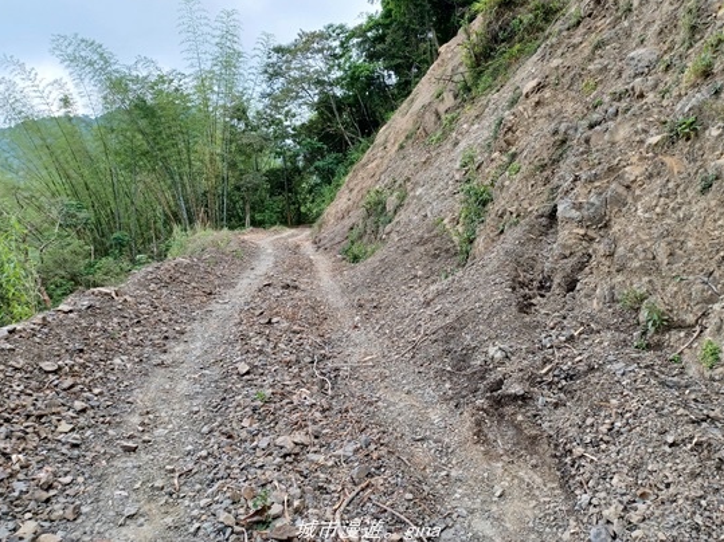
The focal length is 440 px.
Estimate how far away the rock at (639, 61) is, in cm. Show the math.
Opposite edges: (625, 59), (658, 59)
Real span ≈ 30.6 cm
Span in pixels = 658 - 625 = 33 px
Depth = focal length * real span / span in pixels = 440 * 30.6 / 33 = 408.0 cm
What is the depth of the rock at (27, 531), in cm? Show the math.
Opposite edges: (14, 533), (38, 533)
Real span ≈ 10.8 cm
Span in pixels = 38 - 14 = 24 px
Depth = focal length * real span / span in pixels = 440 * 10.8 / 24 = 198.0 cm
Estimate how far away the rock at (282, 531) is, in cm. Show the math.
Opposite edges: (267, 536), (297, 529)
Real span ≈ 14.0 cm
Span in pixels = sqrt((297 - 267)^2 + (536 - 529)^2) = 31 px
Depth = focal length * real span / span in pixels = 440 * 14.0 / 31 = 198.7 cm
